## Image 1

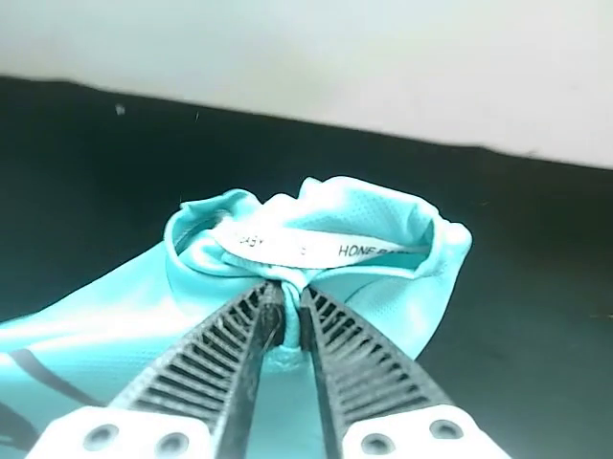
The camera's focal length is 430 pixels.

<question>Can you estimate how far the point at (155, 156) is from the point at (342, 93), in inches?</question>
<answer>approx 7.3 inches</answer>
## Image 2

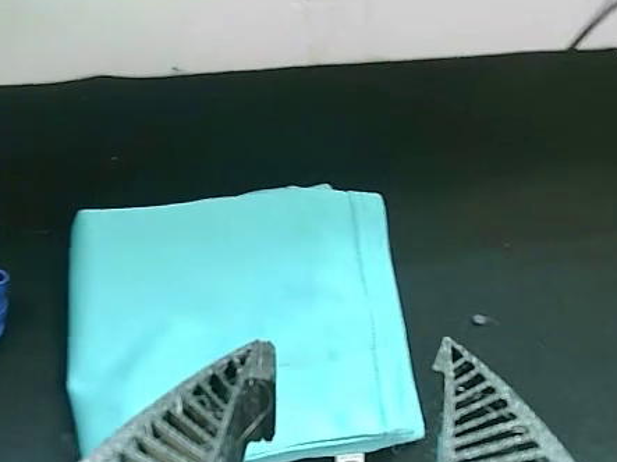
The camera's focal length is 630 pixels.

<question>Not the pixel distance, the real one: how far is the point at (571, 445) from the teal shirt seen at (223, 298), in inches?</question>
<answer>About 8.1 inches apart.</answer>
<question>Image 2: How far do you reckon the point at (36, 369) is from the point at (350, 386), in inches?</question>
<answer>My estimate is 6.4 inches.</answer>
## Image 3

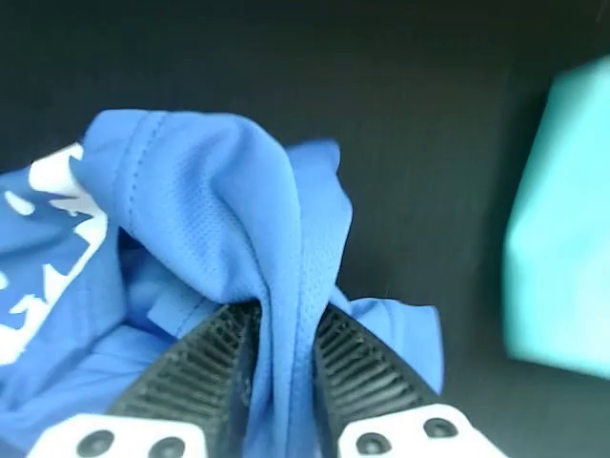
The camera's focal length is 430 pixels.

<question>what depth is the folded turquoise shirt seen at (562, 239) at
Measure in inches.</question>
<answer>Around 7.8 inches.</answer>
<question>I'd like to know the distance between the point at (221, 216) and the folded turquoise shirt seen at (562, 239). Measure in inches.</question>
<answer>It comes to 6.3 inches.</answer>
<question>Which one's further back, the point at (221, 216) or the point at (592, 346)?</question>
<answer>The point at (592, 346) is further.</answer>
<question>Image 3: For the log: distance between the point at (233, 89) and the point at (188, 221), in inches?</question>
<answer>That's roughly 5.0 inches.</answer>
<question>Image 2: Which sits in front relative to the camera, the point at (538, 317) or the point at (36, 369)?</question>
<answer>The point at (36, 369) is closer to the camera.</answer>
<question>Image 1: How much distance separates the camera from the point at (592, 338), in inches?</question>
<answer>The camera is 13.1 inches from the point at (592, 338).</answer>
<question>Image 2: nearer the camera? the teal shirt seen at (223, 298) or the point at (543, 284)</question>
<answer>The nearer one is the teal shirt seen at (223, 298).</answer>
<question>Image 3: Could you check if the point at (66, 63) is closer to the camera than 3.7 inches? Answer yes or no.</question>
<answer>no</answer>
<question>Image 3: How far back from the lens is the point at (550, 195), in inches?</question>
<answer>Looks like 7.9 inches.</answer>
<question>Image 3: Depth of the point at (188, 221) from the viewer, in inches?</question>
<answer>That's 4.7 inches.</answer>
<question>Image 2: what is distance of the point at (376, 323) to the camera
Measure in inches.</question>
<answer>That's 13.5 inches.</answer>
